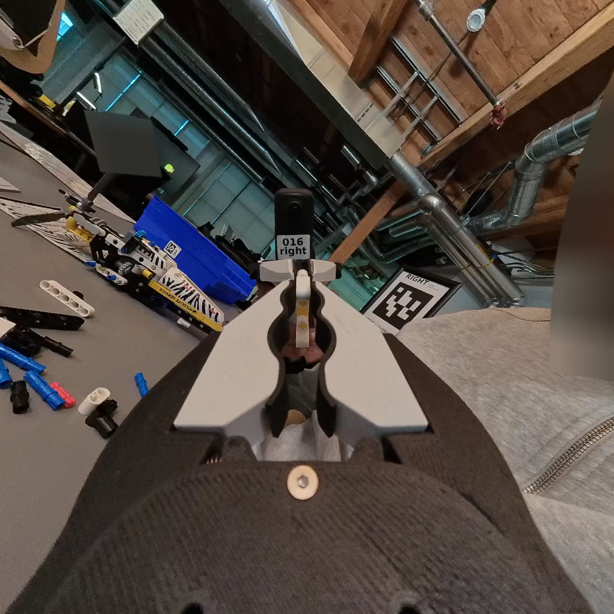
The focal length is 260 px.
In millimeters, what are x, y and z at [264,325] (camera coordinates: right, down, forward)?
(-16, 7, 98)

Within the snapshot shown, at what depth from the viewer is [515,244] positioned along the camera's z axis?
9.989ft

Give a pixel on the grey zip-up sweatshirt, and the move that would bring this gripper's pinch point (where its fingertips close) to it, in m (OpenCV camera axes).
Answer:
(498, 415), offset (0.168, 0.110, 0.074)

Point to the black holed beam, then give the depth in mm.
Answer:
(40, 318), 160 mm

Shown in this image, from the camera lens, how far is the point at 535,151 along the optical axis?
1763 mm

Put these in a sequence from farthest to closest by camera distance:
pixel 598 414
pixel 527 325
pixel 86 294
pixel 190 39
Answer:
pixel 190 39
pixel 527 325
pixel 86 294
pixel 598 414

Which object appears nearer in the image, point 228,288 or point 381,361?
point 381,361

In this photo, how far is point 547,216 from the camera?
8.268ft

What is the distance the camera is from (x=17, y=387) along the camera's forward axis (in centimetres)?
11.7

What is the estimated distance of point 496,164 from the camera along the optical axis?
280.7 centimetres

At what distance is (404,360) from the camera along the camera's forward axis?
83 millimetres

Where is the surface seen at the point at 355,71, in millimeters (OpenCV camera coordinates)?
(496, -2425, 2656)

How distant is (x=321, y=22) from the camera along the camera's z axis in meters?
2.851

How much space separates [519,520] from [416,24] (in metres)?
3.550

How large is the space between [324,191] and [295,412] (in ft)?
15.976

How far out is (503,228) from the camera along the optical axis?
8.116 ft

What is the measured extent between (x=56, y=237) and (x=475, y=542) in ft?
1.348

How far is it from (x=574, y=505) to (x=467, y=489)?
0.642 ft

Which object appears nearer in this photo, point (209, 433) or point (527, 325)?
point (209, 433)
